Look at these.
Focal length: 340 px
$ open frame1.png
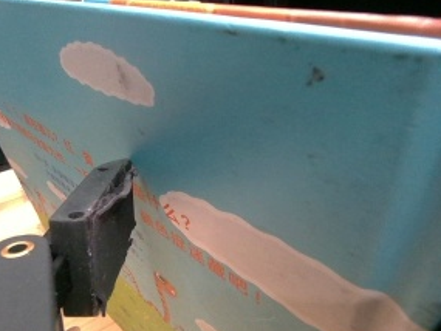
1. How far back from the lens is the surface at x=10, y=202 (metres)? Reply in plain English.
Depth: 0.42 m.
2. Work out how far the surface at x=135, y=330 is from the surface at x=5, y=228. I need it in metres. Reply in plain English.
Around 0.24 m, point to point.
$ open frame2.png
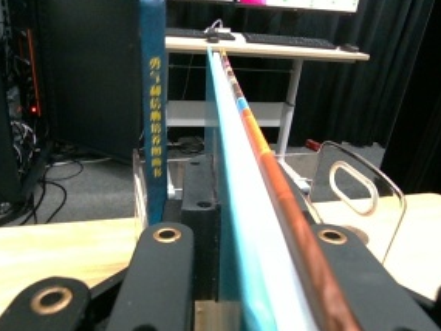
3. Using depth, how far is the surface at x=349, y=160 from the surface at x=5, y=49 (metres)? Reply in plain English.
roughly 1.73 m
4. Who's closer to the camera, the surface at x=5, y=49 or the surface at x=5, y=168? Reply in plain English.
The surface at x=5, y=168, by the look of it.
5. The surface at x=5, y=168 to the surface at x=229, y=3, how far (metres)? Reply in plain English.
My estimate is 1.30 m.
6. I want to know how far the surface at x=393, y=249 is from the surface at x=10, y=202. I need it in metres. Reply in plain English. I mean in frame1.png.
About 0.47 m.
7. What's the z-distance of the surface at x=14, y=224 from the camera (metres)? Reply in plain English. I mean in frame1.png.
The surface at x=14, y=224 sits about 0.38 m away.
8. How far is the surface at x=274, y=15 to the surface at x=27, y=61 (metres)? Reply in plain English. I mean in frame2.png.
My estimate is 1.35 m.
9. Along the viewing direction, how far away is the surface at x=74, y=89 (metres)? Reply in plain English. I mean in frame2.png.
I'd say 1.70 m.
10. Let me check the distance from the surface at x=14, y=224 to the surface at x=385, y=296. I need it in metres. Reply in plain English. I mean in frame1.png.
It's about 0.43 m.
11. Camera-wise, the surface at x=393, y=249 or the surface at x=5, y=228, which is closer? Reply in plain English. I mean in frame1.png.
It's the surface at x=393, y=249.
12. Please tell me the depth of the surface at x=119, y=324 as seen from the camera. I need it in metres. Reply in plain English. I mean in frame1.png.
The camera is 0.27 m from the surface at x=119, y=324.
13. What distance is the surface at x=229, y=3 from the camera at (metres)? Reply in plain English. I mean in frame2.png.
About 1.69 m from the camera.
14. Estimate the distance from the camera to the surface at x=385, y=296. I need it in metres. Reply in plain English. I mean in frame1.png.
Estimated at 0.06 m.
